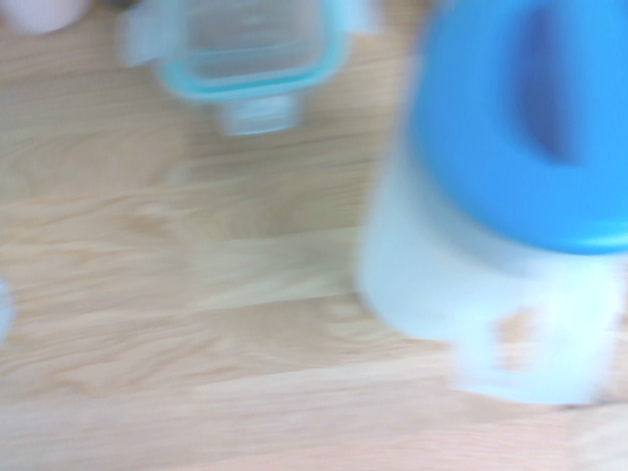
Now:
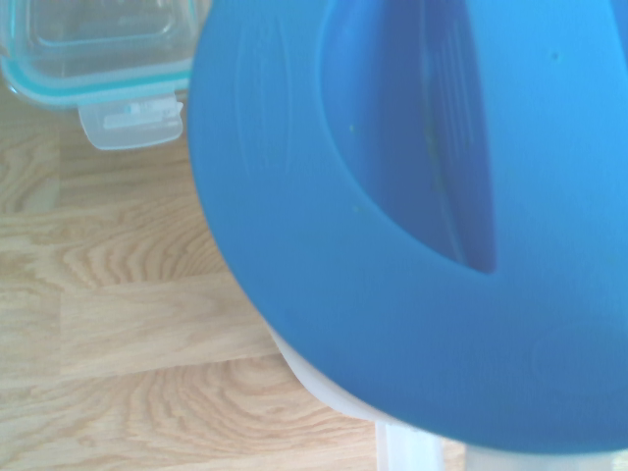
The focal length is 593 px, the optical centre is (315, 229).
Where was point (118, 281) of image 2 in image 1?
[234, 237]
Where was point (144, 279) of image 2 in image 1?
[254, 236]
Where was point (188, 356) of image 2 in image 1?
[288, 295]
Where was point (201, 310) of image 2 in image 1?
[297, 261]
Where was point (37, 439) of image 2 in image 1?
[177, 350]
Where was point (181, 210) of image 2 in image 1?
[280, 185]
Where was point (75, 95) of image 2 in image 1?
[217, 95]
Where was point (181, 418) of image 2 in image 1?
[283, 339]
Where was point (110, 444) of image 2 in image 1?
[231, 356]
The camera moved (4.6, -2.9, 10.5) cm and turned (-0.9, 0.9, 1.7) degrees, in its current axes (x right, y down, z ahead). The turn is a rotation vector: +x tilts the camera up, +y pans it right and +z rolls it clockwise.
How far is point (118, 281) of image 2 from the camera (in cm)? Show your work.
Match in image 1: (234, 237)
Lens distortion: small
Corrected for the turn = (234, 237) rotated by (0.9, -0.9, -1.7) degrees = (225, 230)
Disparity in x = 225 − 118 = 107 px
Pixels from centre = 225 − 315 = -90 px
Depth = (focal length × move right − pixels from centre × move ahead) ÷ disparity = (593 × 4.6 − (-90) × 10.5) ÷ 107 = (2727.8 − (-945)) ÷ 107 = 3672.8 ÷ 107 = 34.3 cm
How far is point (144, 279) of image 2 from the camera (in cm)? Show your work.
Match in image 1: (254, 236)
Lens distortion: small
Corrected for the turn = (254, 236) rotated by (0.9, -0.9, -1.7) degrees = (245, 229)
Disparity in x = 245 − 144 = 101 px
Pixels from centre = 245 − 315 = -70 px
Depth = (focal length × move right − pixels from centre × move ahead) ÷ disparity = (593 × 4.6 − (-70) × 10.5) ÷ 101 = (2727.8 − (-735)) ÷ 101 = 3462.8 ÷ 101 = 34.3 cm
